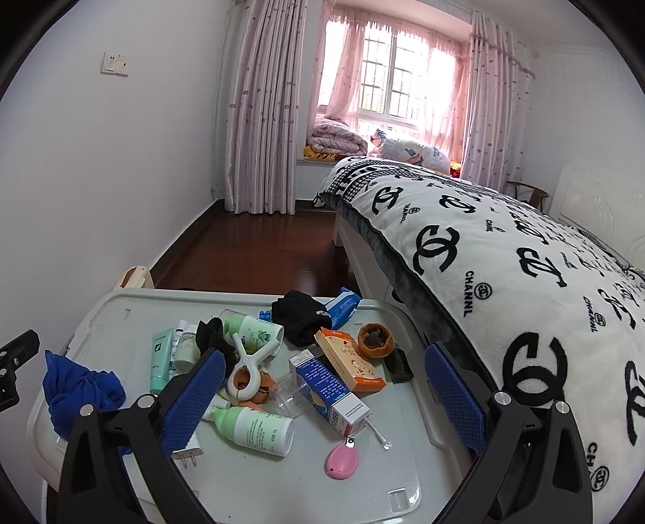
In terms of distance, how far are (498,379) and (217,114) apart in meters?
2.061

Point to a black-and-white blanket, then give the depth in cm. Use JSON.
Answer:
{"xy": [503, 274], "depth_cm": 27.2}

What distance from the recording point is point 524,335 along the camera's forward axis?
8.07 inches

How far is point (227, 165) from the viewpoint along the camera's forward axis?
1.628 metres

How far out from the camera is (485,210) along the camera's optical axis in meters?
0.481

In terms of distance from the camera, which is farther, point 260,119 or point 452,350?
point 260,119

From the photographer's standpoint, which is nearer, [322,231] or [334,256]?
[334,256]

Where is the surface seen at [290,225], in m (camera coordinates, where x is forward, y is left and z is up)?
(1.759, 0.249, 0.395)

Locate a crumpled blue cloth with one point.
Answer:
(76, 389)

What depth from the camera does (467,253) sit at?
0.332 meters

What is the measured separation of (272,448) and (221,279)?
3.517 ft

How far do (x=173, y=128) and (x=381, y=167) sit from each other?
1050 millimetres

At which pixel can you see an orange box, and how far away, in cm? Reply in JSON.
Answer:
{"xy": [350, 360], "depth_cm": 31.1}

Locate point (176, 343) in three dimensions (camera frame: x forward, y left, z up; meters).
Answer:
(0.325, 0.228, -0.098)

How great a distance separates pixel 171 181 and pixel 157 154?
0.217 m

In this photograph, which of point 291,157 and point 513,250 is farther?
point 291,157

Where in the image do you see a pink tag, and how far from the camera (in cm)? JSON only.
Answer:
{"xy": [342, 461], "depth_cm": 21.8}

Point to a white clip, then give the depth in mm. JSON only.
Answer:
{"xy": [246, 372], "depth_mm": 291}

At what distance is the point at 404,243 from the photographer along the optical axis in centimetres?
45.4

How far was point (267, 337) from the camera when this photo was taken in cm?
32.8

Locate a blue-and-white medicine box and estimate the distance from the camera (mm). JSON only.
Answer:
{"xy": [329, 393], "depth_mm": 256}

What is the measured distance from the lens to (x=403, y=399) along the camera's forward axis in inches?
11.92

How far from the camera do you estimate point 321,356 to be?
0.334m
